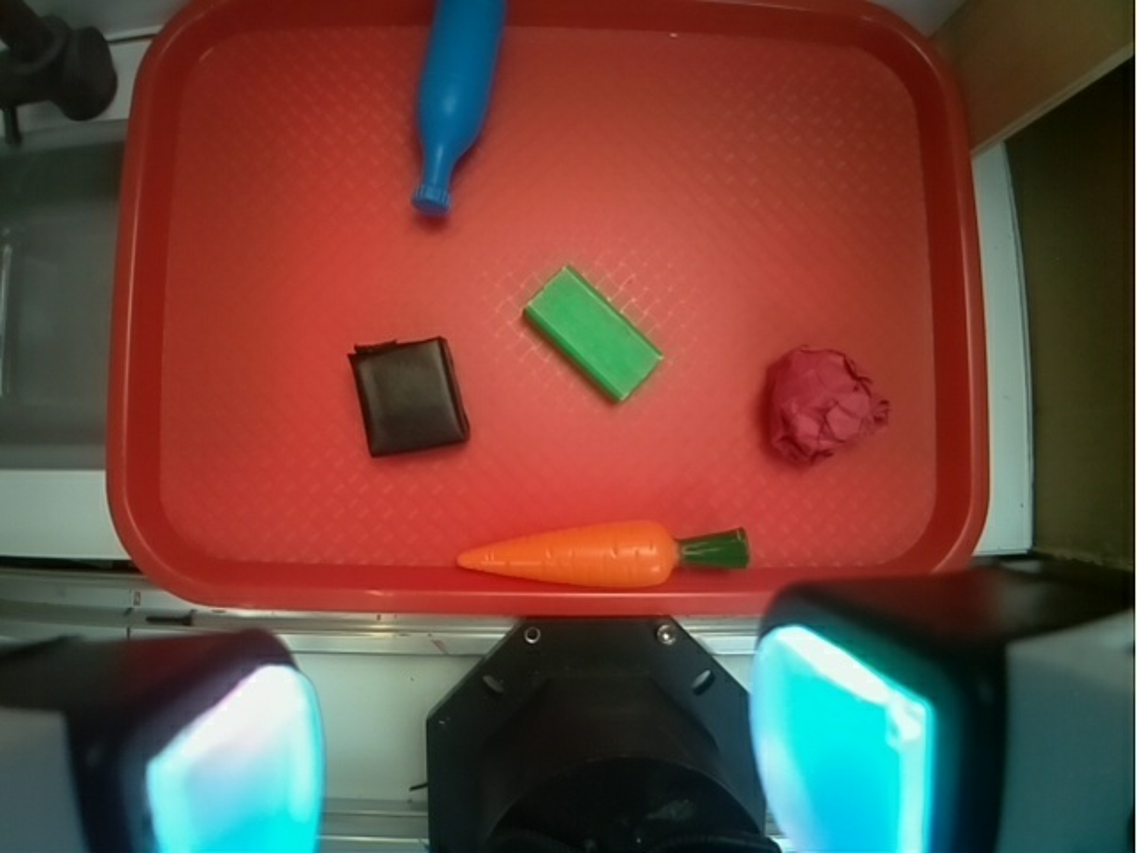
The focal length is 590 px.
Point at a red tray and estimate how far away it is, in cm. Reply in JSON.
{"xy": [249, 212], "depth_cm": 26.6}
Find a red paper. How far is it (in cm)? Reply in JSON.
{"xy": [825, 404], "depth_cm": 23.3}
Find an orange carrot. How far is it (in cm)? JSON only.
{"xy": [596, 555], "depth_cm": 24.8}
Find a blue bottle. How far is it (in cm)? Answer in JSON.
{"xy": [452, 98], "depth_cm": 24.8}
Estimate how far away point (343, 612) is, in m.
0.247
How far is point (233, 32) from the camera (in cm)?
26.7
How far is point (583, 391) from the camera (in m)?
0.267
